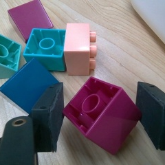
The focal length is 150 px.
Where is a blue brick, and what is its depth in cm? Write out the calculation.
Location: (27, 84)
Edge pixels: (13, 102), (44, 67)
Span in pixels = sqrt((44 - 13)^2 + (102 - 67)^2) = 47 px
Real span: about 3.1 cm
Depth = focal length * real span / span in pixels = 150 * 3.1 / 47 = 9.9 cm
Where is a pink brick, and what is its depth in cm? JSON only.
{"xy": [78, 48], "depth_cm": 10.8}
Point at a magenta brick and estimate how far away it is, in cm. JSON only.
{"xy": [102, 112], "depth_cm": 7.1}
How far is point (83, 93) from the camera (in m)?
0.090
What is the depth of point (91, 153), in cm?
10.1
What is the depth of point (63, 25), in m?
0.169
